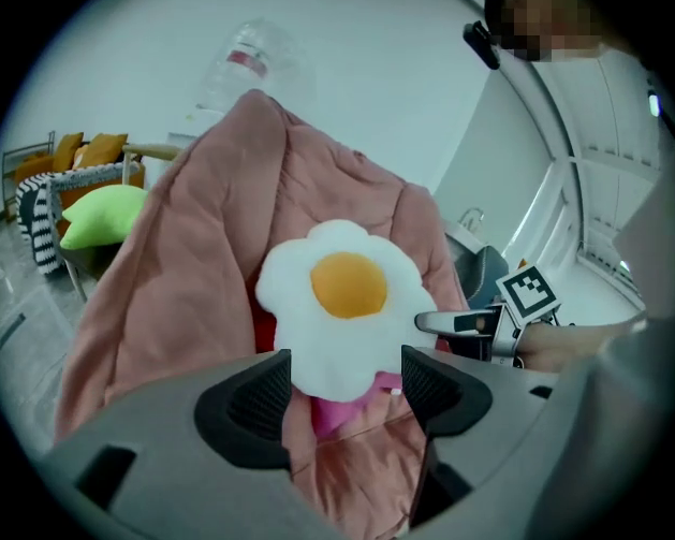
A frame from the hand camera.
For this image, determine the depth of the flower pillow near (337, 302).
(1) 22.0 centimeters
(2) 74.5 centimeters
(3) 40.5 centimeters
1
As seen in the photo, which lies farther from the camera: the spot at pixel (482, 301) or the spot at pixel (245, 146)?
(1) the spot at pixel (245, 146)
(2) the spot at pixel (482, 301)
2
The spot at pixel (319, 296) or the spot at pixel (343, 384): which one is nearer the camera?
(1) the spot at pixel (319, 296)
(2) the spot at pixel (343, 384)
2
